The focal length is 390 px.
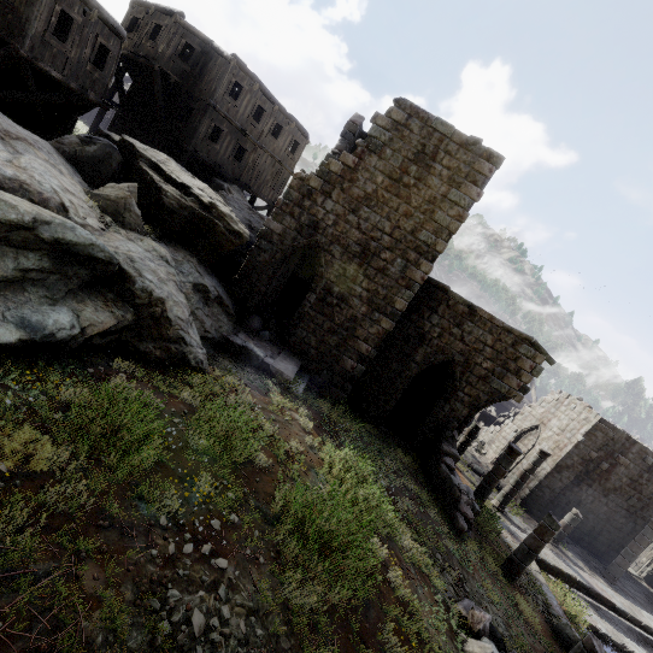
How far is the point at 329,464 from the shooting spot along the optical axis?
9.46 metres

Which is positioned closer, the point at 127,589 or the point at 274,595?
the point at 127,589

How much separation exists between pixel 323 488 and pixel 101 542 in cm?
469

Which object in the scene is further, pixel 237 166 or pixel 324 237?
pixel 237 166

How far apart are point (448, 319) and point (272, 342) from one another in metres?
6.91

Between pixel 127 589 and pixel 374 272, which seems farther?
pixel 374 272

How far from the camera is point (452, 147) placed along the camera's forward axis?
13.3 meters

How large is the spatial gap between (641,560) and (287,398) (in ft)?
87.6

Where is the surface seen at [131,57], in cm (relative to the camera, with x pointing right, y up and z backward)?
(-1097, 1519, -2092)

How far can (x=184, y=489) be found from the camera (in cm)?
545

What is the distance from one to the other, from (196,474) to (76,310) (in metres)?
3.96

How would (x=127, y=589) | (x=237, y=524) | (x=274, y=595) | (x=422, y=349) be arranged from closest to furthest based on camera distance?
1. (x=127, y=589)
2. (x=274, y=595)
3. (x=237, y=524)
4. (x=422, y=349)

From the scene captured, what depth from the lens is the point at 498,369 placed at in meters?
15.4

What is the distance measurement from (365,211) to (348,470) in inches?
348

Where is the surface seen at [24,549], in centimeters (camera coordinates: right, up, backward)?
(-274, -202, -342)

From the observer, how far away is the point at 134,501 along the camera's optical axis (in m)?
4.68

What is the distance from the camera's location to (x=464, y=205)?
13479 millimetres

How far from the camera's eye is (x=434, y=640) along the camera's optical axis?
6889mm

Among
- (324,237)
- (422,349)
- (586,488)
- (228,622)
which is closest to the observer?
(228,622)

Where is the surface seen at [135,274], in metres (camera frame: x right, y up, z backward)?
(-4.37, 1.21, -8.59)

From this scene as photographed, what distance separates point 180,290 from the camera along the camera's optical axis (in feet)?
34.7

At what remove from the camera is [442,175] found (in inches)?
529

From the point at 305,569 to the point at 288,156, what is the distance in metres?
28.2
